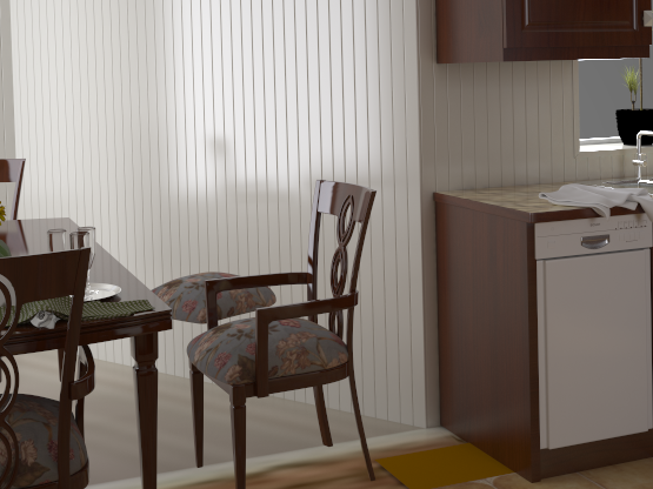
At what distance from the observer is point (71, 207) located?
468 centimetres

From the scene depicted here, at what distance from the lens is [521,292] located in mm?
3145

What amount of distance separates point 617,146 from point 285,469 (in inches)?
69.1

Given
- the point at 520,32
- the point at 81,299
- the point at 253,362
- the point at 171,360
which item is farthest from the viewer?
the point at 171,360

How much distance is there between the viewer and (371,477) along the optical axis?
275 centimetres

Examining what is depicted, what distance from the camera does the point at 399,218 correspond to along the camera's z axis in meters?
3.65

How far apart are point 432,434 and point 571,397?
618 millimetres

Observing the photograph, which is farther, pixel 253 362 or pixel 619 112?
pixel 619 112

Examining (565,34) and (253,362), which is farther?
(565,34)

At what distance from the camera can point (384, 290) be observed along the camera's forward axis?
374cm

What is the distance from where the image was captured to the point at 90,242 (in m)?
2.35

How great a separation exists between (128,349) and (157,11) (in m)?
1.46

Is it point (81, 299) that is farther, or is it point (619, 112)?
point (619, 112)

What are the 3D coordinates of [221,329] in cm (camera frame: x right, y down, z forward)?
(-27, 21, 270)

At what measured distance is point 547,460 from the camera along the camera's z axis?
3236 millimetres

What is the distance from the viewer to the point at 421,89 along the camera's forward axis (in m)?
3.54

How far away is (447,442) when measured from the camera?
3585 millimetres

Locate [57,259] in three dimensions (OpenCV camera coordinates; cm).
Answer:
(-47, 2, 185)

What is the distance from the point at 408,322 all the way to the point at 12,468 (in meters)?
1.95

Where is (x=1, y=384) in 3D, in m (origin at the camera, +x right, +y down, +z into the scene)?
(-1.33, 0.57, 4.37)

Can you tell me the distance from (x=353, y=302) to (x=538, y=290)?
748mm

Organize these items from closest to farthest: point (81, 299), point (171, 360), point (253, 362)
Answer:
point (81, 299) < point (253, 362) < point (171, 360)

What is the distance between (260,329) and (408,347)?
1297mm
